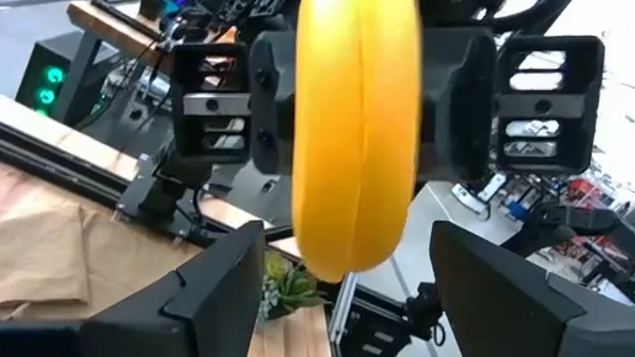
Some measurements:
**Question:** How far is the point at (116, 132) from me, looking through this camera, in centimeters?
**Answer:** about 250.2 cm

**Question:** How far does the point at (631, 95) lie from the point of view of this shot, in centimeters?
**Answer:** about 389.8 cm

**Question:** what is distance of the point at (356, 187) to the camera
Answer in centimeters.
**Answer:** about 9.3 cm

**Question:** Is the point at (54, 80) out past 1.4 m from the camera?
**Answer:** yes

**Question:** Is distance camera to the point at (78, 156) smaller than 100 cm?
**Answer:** yes

